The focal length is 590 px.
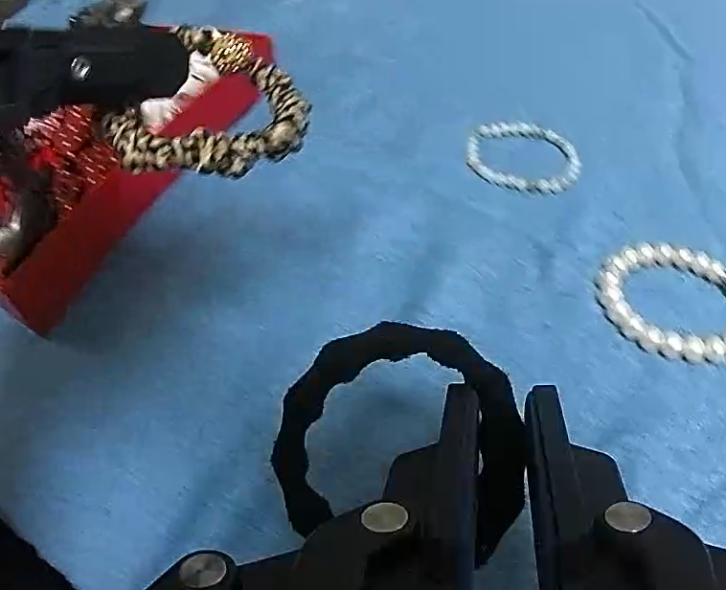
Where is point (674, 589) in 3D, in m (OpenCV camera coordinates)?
(0.037, 0.039, 0.060)

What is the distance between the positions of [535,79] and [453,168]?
0.103 metres

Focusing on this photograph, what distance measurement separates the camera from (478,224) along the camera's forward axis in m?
0.273

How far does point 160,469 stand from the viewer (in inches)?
8.53

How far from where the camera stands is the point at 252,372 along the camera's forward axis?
237mm

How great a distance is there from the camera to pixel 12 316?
0.285 m

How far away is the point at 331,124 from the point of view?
344 millimetres

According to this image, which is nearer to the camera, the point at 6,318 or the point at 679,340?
the point at 679,340

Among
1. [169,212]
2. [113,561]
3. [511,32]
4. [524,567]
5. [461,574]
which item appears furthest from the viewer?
[511,32]

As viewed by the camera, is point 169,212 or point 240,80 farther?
point 240,80

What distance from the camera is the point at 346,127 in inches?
13.37

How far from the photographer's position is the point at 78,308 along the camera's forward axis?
279 mm

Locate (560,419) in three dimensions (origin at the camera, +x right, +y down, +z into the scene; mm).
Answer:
(36, 24, 104)

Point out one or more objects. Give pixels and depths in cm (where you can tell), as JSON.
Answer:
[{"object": "red tray", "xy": [92, 229], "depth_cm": 28.5}, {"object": "bead bracelet", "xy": [523, 157]}, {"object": "braided bracelet", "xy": [216, 143]}, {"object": "pearl bracelet", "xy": [681, 303]}, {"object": "black ring-shaped hair tie", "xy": [351, 403]}]

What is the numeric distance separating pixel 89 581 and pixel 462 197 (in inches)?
9.64

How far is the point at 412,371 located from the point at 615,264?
100 mm

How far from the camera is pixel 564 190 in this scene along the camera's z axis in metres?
0.278

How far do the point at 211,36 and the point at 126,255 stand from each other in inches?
6.77
